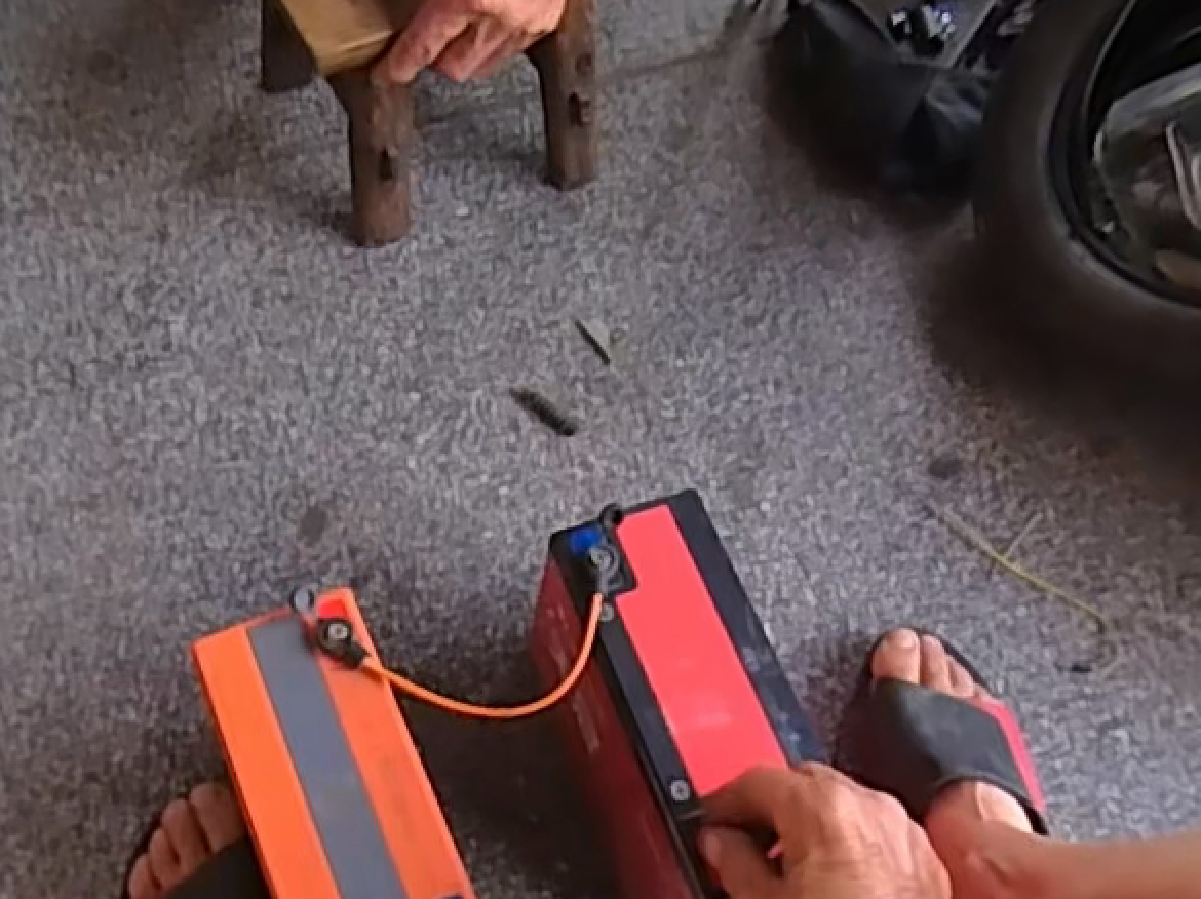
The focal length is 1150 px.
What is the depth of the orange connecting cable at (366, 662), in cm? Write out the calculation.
Edges: (304, 636), (618, 556)
Actual span ~ 14.3 cm
Span in the image = sqrt((618 - 304)**2 + (636 - 556)**2) = 324 px
Depth = focal length * actual span / span in the image = 1150 * 14.3 / 324 = 50.8 cm
